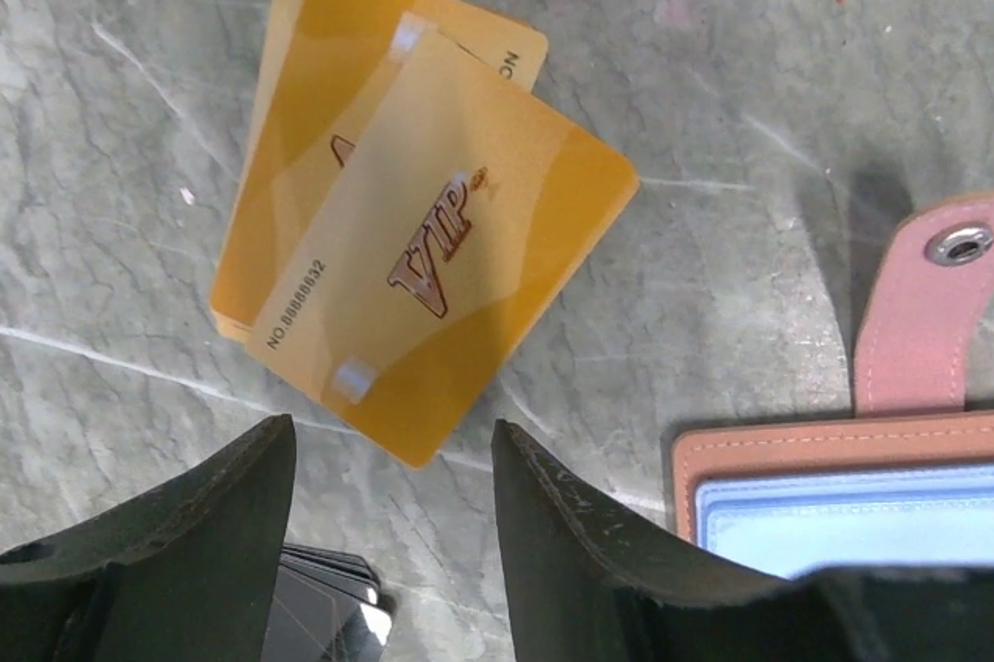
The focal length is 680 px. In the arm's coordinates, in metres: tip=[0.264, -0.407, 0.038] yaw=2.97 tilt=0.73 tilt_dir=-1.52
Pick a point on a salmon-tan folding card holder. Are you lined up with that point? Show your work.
Salmon-tan folding card holder: pixel (993, 464)
Spot straight below the gripper: (405, 418)
Gap right in the picture ≈ 0.127 m
Gap up in the picture ≈ -0.003 m
Picture right, in the arm's axes = (cos(yaw), sin(yaw)) = (cos(2.97), sin(2.97)) = (-0.985, 0.171)
Picture up, in the arm's axes = (-sin(yaw), cos(yaw)) = (-0.171, -0.985)
Move = gap right × picture right + gap up × picture up = 0.127 × (-0.985, 0.171) + (-0.003) × (-0.171, -0.985) = (-0.125, 0.025) m
Goal = tip + move = (0.264, -0.407) + (-0.125, 0.025) = (0.139, -0.382) m
Length of the move = √((-0.125)² + 0.025²) = 0.127 m
Lined up (within 0.02 m)? 0.127 ≥ 0.02, so no
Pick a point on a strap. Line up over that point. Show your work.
Strap: pixel (957, 242)
Spot straight below the gripper: (405, 418)
Gap right in the picture ≈ 0.105 m
Gap up in the picture ≈ 0.044 m
Picture right, in the arm's axes = (cos(yaw), sin(yaw)) = (cos(2.97), sin(2.97)) = (-0.985, 0.171)
Picture up, in the arm's axes = (-sin(yaw), cos(yaw)) = (-0.171, -0.985)
Move = gap right × picture right + gap up × picture up = 0.105 × (-0.985, 0.171) + 0.044 × (-0.171, -0.985) = (-0.111, -0.025) m
Goal = tip + move = (0.264, -0.407) + (-0.111, -0.025) = (0.153, -0.432) m
Length of the move = √((-0.111)² + (-0.025)²) = 0.114 m
Lined up before moving (within 0.02 m)? 0.114 ≥ 0.02, so no
